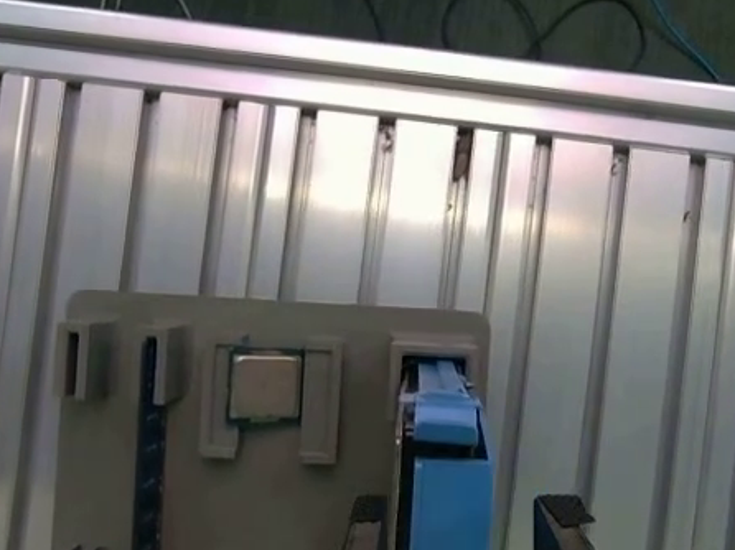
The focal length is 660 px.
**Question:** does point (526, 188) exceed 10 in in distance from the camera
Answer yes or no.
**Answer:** yes

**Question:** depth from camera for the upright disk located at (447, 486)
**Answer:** 6.6 in

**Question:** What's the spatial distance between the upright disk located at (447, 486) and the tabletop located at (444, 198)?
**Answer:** 7.4 in

